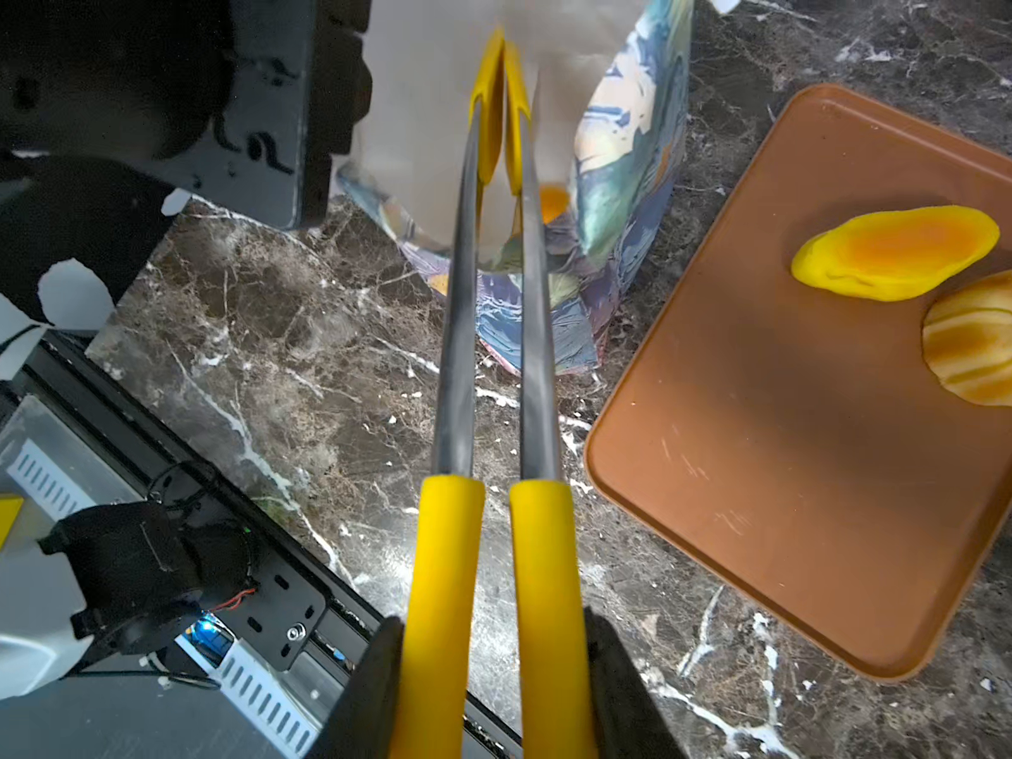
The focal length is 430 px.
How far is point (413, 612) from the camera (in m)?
0.077
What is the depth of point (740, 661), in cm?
32.1
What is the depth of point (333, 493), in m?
0.383
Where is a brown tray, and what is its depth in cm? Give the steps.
Pixel: (783, 441)
Opposite edges: (737, 587), (978, 145)
Size in the image = sqrt((978 - 737)**2 + (587 - 145)**2) = 503 px
Actual size ~ 38.0 cm
Depth = focal length * actual size / size in the image = 430 * 38.0 / 503 = 32.5 cm
